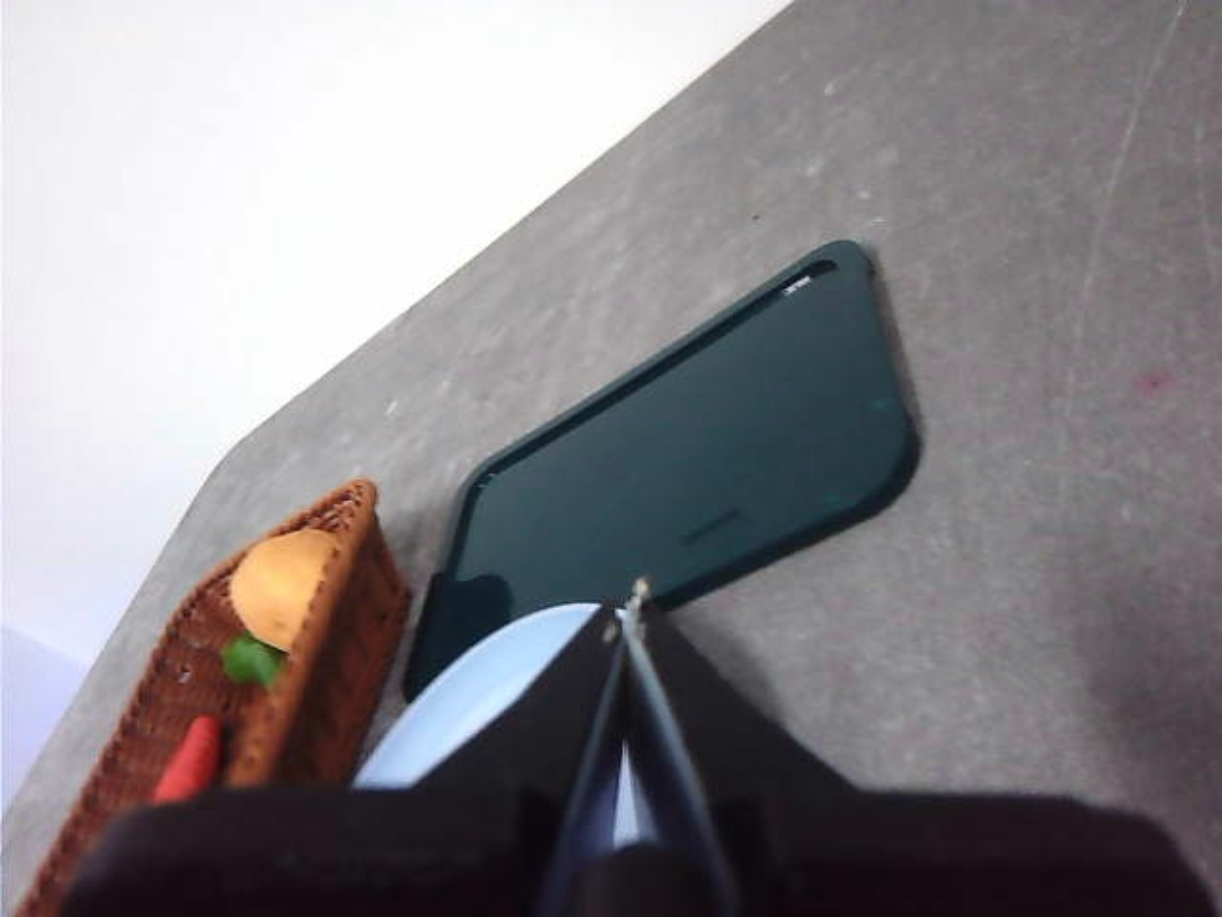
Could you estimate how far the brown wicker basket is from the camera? ~38.4 cm.
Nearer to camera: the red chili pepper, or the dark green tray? The dark green tray.
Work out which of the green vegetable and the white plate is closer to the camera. The white plate.
